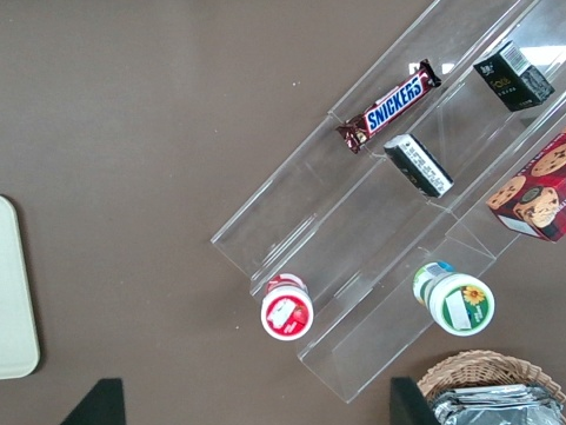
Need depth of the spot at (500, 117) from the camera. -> Approximately 598 millimetres.
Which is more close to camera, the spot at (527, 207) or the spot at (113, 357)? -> The spot at (527, 207).
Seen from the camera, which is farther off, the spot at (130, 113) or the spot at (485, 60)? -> The spot at (130, 113).
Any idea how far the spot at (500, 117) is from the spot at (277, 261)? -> Approximately 342 millimetres.
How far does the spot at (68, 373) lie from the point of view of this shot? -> Approximately 646 millimetres.
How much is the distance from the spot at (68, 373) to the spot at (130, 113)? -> Approximately 365 millimetres.
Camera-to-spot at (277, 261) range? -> Approximately 615 millimetres.
